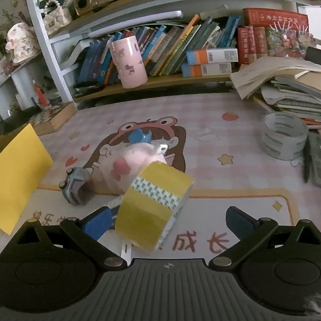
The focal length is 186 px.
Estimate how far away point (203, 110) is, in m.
0.412
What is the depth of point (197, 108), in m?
0.429
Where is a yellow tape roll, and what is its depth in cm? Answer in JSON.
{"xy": [153, 203], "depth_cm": 14.5}
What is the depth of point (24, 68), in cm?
68.6
